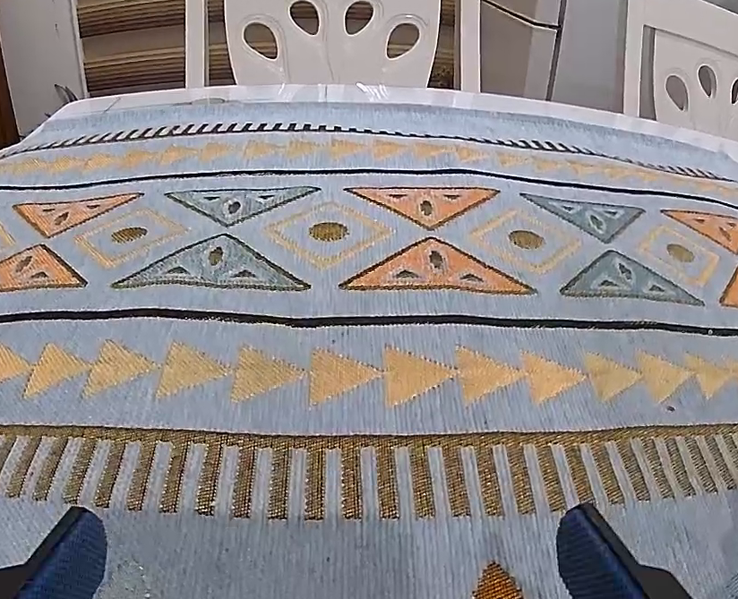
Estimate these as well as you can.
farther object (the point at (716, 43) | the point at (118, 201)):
The point at (716, 43)
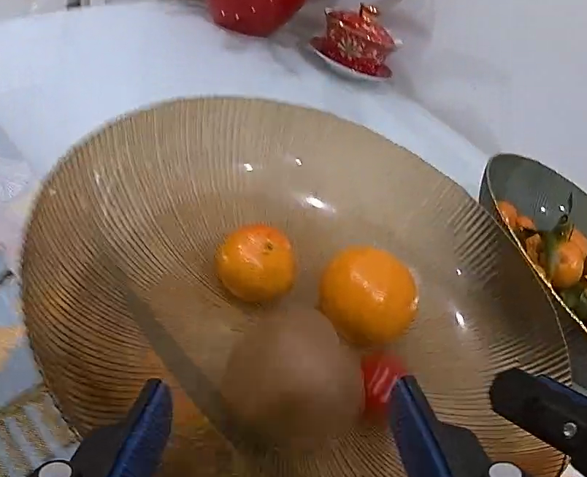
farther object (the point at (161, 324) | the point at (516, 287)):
The point at (516, 287)
